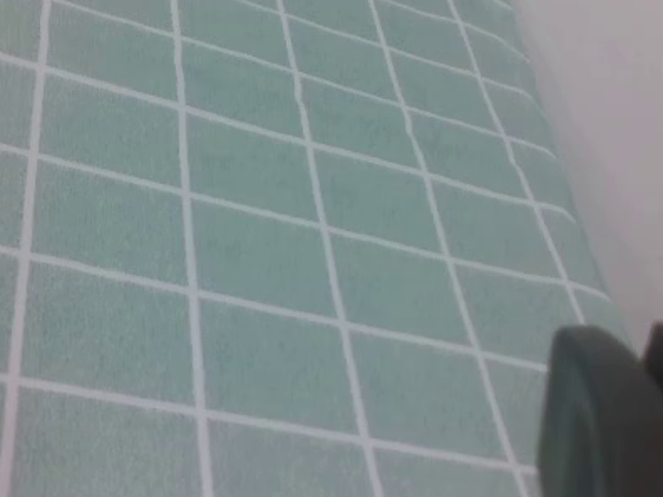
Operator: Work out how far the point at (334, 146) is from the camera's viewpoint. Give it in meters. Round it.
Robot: 0.37 meters
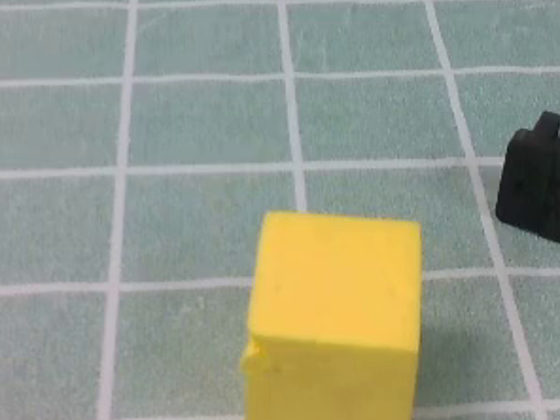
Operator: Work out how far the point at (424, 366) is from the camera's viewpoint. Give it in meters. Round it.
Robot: 0.27 meters
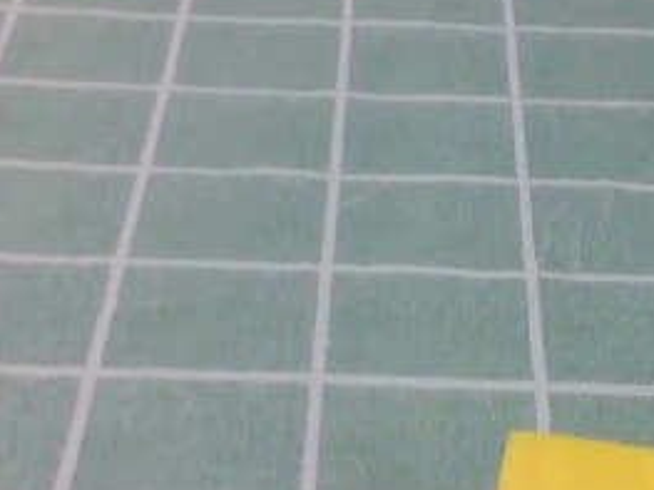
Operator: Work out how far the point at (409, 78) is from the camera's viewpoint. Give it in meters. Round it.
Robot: 0.43 meters
